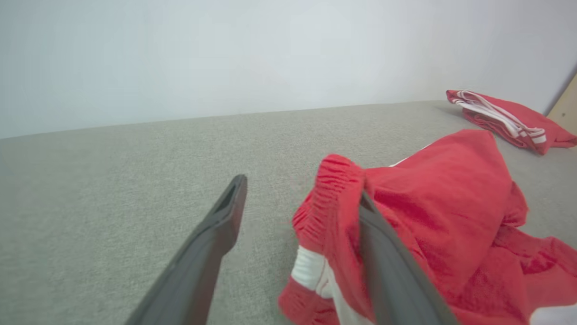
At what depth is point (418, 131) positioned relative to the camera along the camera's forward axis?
372 mm

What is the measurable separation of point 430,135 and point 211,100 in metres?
0.447

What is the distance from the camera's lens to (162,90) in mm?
493

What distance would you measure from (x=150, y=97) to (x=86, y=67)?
0.116 m

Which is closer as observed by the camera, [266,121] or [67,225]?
[67,225]

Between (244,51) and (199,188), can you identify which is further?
(244,51)

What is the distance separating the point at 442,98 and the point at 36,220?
94.0 centimetres

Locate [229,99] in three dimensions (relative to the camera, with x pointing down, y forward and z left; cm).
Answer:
(-14.6, 54.7, 13.7)

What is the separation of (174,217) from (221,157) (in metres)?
0.095

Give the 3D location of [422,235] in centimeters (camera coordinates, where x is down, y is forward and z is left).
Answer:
(4.3, 13.3, -7.9)

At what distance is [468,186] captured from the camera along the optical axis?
0.540 ft

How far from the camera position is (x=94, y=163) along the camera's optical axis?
25.9 cm

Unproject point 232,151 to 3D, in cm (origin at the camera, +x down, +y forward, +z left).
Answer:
(-1.4, 28.9, 6.9)

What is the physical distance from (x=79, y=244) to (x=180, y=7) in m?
0.431

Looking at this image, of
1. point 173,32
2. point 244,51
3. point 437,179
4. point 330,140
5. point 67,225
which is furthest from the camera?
point 244,51

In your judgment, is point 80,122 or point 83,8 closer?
point 83,8

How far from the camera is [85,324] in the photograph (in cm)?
13.4

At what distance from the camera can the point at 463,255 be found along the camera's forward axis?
0.435 feet

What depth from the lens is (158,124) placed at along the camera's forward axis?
348 mm

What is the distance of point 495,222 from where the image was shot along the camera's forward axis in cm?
15.3

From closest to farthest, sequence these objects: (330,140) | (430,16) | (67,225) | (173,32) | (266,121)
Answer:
(67,225) → (330,140) → (266,121) → (173,32) → (430,16)

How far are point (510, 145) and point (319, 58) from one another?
409 millimetres

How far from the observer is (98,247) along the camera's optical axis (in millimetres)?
174
